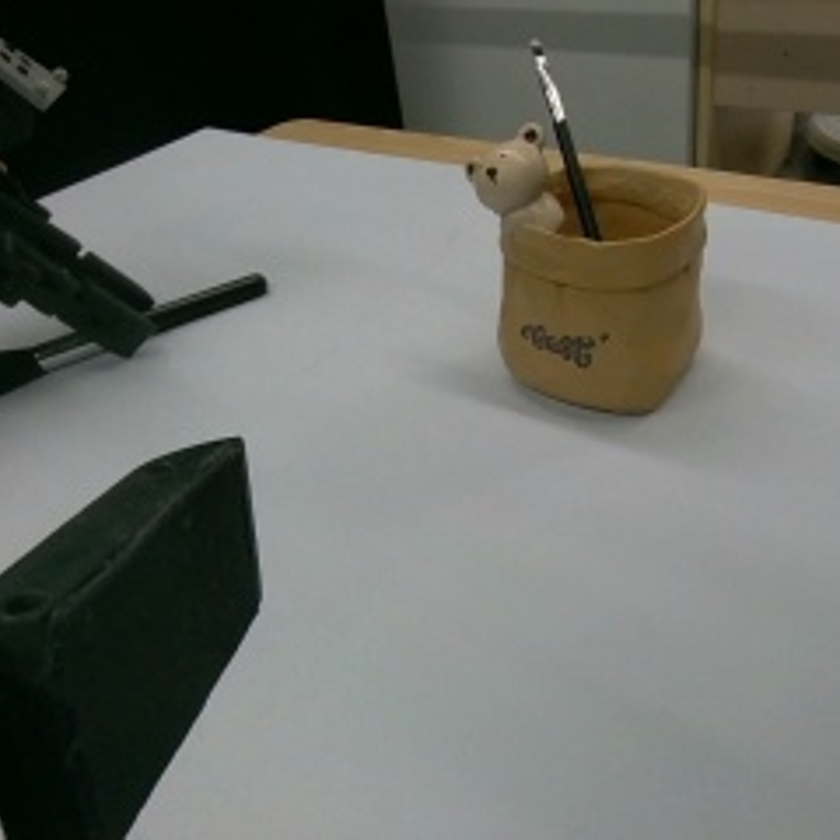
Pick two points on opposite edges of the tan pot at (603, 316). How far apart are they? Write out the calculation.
True span: about 10.1 cm
Opposite edges: (597, 407), (606, 165)
Span in the image = sqrt((606 - 597)^2 + (407 - 165)^2) = 242 px
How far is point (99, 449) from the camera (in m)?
0.325
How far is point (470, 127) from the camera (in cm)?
177.3
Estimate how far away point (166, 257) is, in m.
0.474
